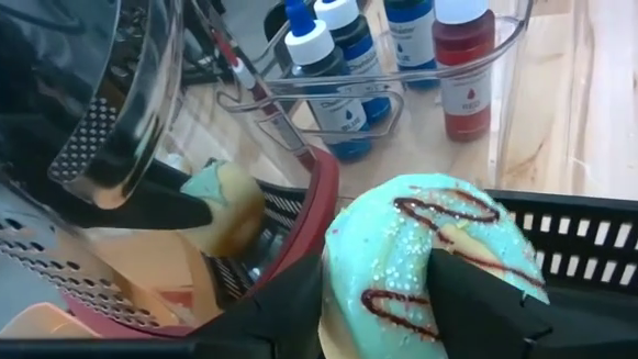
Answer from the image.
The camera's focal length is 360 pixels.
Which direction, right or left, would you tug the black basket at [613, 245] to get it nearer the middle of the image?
left
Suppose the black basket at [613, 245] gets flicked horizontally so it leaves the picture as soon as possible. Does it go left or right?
right
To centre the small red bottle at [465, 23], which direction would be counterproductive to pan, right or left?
left
